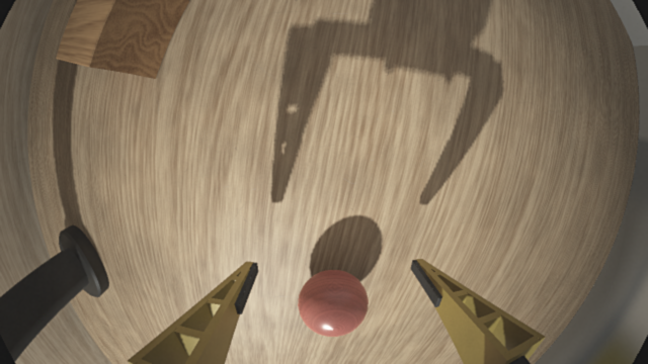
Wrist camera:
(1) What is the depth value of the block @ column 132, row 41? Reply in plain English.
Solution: The block @ column 132, row 41 sits 2.8 inches from the camera.
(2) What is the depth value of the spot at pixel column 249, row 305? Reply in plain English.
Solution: The spot at pixel column 249, row 305 sits 5.9 inches from the camera.
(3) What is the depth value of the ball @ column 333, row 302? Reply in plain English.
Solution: The ball @ column 333, row 302 sits 4.1 inches from the camera.
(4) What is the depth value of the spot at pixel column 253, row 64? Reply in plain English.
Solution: The spot at pixel column 253, row 64 sits 4.2 inches from the camera.
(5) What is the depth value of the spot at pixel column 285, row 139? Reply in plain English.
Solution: The spot at pixel column 285, row 139 sits 4.7 inches from the camera.
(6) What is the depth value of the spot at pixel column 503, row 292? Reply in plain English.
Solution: The spot at pixel column 503, row 292 sits 6.2 inches from the camera.
